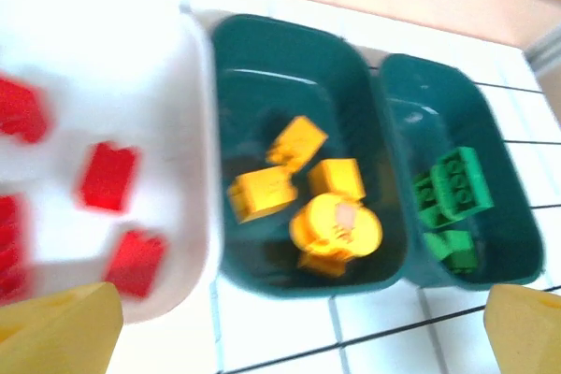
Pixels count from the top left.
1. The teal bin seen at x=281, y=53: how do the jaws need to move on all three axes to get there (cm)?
1.9 centimeters to the left; 1.1 centimeters up; 31.0 centimeters forward
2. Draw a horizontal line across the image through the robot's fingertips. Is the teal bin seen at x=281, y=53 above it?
yes
